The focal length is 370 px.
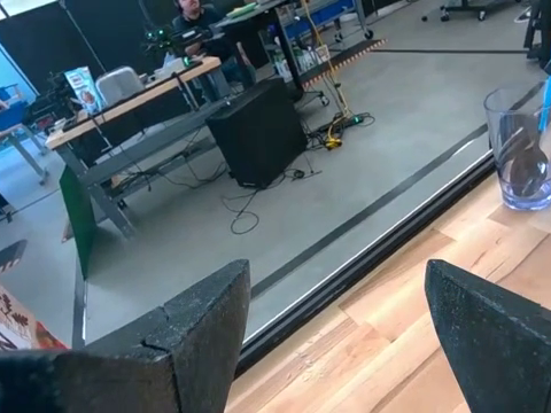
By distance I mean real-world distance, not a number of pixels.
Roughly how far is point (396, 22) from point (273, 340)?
5.261m

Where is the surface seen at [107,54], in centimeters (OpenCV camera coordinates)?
(-175.5, -159.6, 403.7)

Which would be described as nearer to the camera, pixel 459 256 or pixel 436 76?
pixel 459 256

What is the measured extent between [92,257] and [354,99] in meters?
2.466

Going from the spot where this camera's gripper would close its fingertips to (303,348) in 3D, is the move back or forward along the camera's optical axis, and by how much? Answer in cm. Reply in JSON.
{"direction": "forward", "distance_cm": 32.1}

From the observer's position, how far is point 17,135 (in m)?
4.899

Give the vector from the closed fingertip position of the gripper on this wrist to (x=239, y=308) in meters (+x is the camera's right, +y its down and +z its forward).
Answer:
(-0.028, 0.006, -0.014)

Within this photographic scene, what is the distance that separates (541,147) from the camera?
0.401 meters

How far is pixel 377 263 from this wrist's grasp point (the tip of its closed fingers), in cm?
39.7

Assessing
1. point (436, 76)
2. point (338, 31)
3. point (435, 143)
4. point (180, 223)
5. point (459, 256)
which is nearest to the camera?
point (459, 256)

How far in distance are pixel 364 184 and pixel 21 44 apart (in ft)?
12.607

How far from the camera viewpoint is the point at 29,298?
2666mm

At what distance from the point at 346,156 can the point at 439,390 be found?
2275 mm

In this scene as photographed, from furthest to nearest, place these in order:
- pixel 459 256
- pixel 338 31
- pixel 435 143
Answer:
pixel 338 31 > pixel 435 143 > pixel 459 256

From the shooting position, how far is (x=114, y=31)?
393.9cm

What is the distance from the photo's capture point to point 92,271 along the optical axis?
8.649 ft

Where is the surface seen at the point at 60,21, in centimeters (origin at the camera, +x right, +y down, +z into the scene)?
(-212.9, -184.2, 385.5)

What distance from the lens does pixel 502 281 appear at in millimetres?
389

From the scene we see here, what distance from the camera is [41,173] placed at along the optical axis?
478.6 cm

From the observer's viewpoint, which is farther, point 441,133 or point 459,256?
point 441,133

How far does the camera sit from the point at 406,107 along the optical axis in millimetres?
2769

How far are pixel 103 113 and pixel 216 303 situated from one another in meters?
2.656

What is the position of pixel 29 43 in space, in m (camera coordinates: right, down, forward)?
(-2.467, -1.646, 3.928)

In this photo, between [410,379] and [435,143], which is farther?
[435,143]

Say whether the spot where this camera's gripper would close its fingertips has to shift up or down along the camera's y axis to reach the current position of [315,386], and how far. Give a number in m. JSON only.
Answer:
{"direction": "down", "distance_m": 0.169}

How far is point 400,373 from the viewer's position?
0.357 metres

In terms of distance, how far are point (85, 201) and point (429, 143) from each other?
8.179ft
